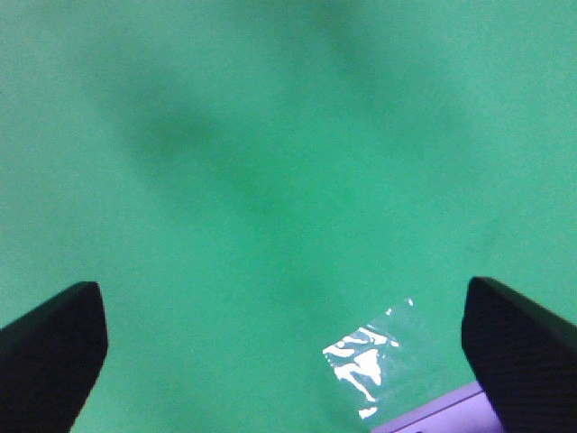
For pixel (374, 41) and pixel (404, 351), whose distance to the camera is larger? Return JSON.
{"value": "pixel (404, 351)"}
depth from camera for pixel (352, 123)
Measure in meters. No need to be exact. Return JSON.
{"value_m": 0.23}
Check: pixel (434, 168) nearer than 0.4m to camera? Return JSON.
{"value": true}
depth of pixel (354, 38)
Measure in meters. No need to be exact. Return JSON.
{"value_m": 0.22}
Checking: how far is pixel (448, 60) from my camera right now (meters)? No need to be exact. Return JSON.
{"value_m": 0.23}
Could you estimate how far pixel (263, 244) is from the camera (meters)? No need to be exact. Return JSON.
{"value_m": 0.25}
